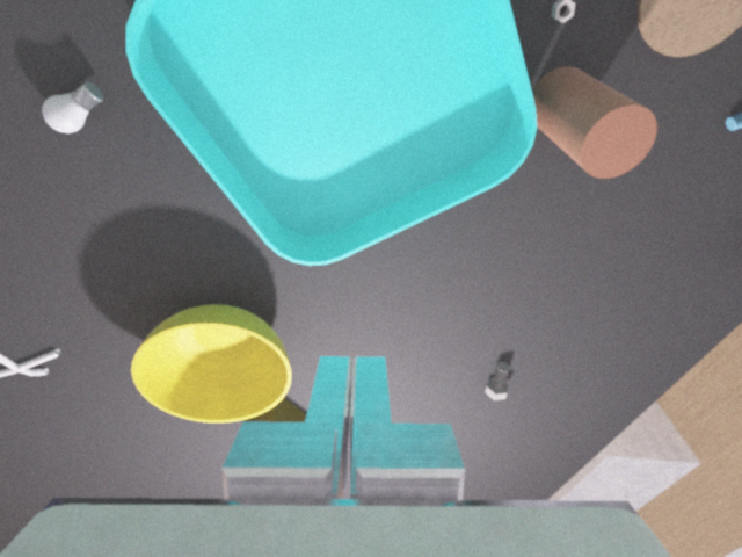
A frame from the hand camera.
Tell me the up/down offset of the tray at (x=339, y=108) relative to the end effector's line of sight in the wrist image. (Unit: centimetres)
9.7 cm up
Tell me the up/down offset of the nut at (x=566, y=14) relative to the end effector's line of sight in the wrist image. (Unit: centimetres)
15.8 cm up
Tell me the up/down offset of the cylinder at (x=593, y=122) relative to the end effector's line of sight in the wrist image. (Unit: centimetres)
8.3 cm up
Tell me the up/down offset of the bulb at (x=71, y=108) relative to the end effector's line of sight in the wrist image. (Unit: centimetres)
9.3 cm up
Tell me the up/down offset of the spot at pixel (x=239, y=402) relative to the end effector's line of sight in the wrist image. (Unit: centimetres)
19.2 cm down
Tell me the up/down offset of the spot at pixel (x=670, y=171) relative to the end effector's line of sight in the wrist image. (Unit: centimetres)
4.8 cm up
